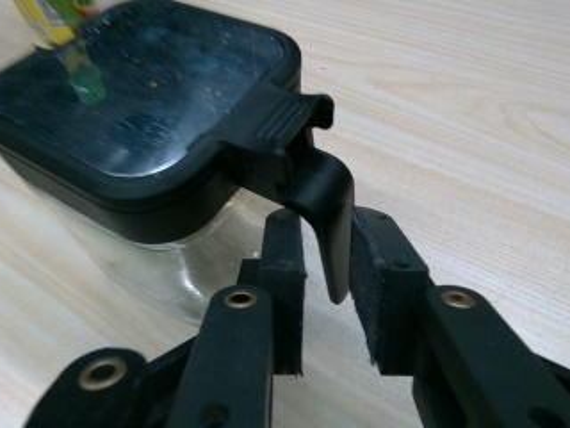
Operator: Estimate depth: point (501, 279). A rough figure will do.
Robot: I'd estimate 16 cm.
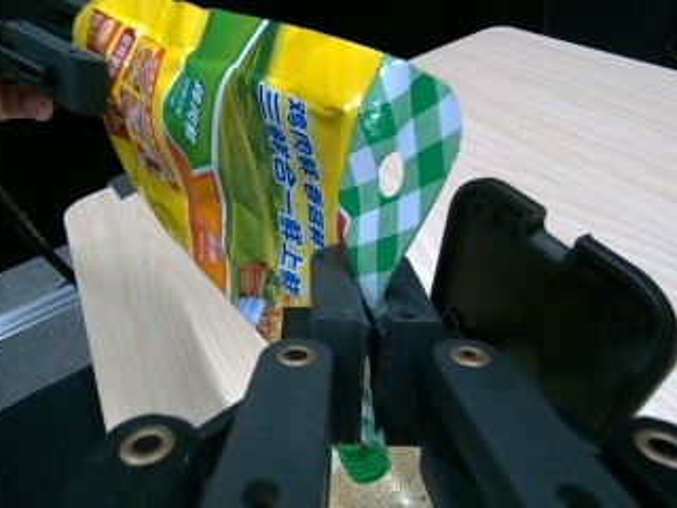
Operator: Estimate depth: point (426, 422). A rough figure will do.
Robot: I'd estimate 8 cm.
